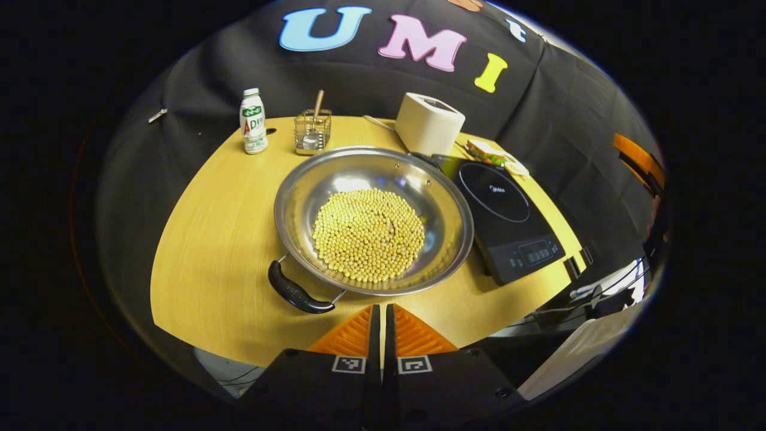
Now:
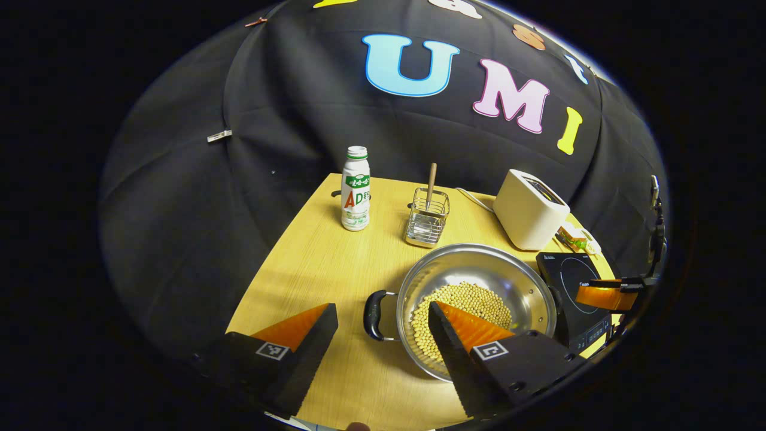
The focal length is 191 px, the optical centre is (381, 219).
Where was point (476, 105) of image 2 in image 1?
[381, 50]
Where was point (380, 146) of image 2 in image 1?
[290, 93]
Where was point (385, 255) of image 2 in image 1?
[278, 167]
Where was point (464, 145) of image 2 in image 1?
[368, 82]
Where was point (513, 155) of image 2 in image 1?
[422, 88]
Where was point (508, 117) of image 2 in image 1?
[416, 58]
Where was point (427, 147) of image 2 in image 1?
[332, 87]
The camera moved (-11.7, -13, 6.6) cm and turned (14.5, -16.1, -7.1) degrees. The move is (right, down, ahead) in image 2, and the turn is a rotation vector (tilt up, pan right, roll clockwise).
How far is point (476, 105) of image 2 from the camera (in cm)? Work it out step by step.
Match in image 1: (381, 50)
Lens distortion: too large to triangulate
Estimated depth ≈ 51.5 cm
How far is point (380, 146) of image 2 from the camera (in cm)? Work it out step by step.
Match in image 1: (290, 93)
Lens distortion: too large to triangulate
Estimated depth ≈ 64.4 cm
